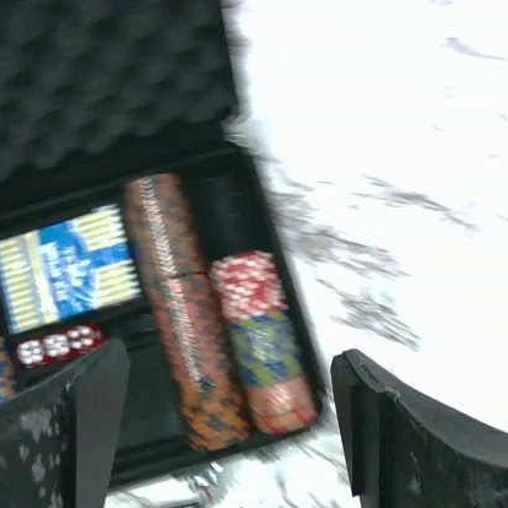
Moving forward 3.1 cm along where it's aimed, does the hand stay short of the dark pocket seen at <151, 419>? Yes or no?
Yes
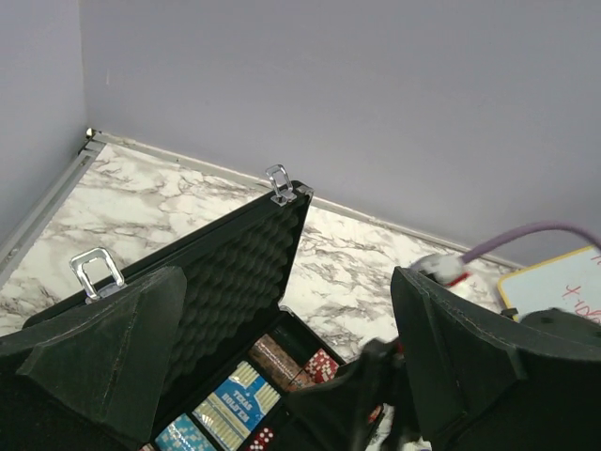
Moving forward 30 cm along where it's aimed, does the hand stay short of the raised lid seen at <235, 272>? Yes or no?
No
